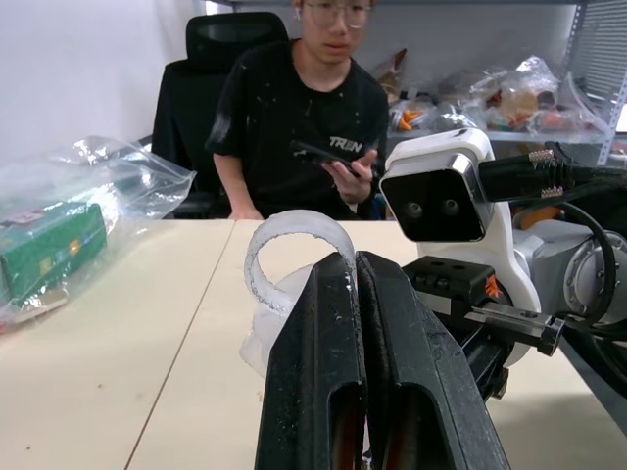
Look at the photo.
Is the spot at pixel column 21, row 225 nearer the camera than the spot at pixel column 268, row 100 is? Reply YES or NO.
YES
Measure how much further back the spot at pixel column 48, row 453 is relative to the spot at pixel column 276, row 220. In inches, please.
I'd say 6.4 in.
Estimate depth: the spot at pixel column 624, row 277. In inches, please.
I'd say 9.1 in.
Find the depth of the spot at pixel column 427, row 274. In inches, please.
Maybe 6.7 in.
Find the distance between the spot at pixel column 21, row 225 and the spot at pixel column 624, row 277. In inches, please.
About 22.3 in, straight-line.
